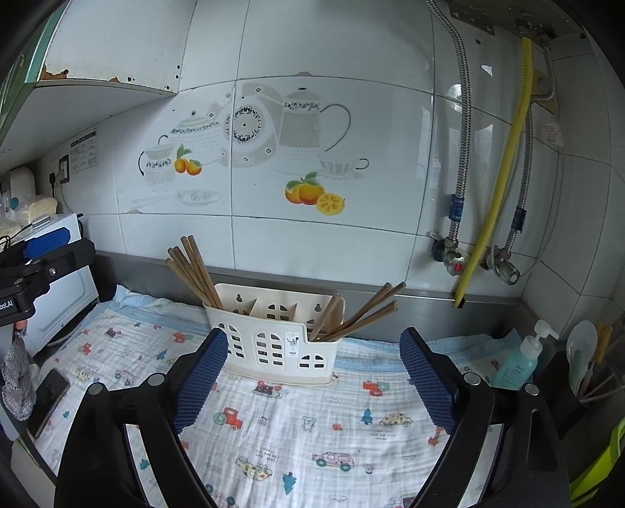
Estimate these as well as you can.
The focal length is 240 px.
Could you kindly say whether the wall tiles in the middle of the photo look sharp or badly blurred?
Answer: Fairly sharp
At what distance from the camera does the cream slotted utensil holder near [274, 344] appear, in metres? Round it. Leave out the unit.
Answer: 0.32
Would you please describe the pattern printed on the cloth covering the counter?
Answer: Small cars and trees
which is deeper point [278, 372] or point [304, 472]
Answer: point [278, 372]
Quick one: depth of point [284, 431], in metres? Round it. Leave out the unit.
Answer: 0.28
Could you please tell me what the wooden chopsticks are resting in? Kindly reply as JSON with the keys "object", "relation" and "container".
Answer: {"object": "wooden chopsticks", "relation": "in", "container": "cream slotted holder"}
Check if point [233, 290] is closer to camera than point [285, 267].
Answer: Yes.
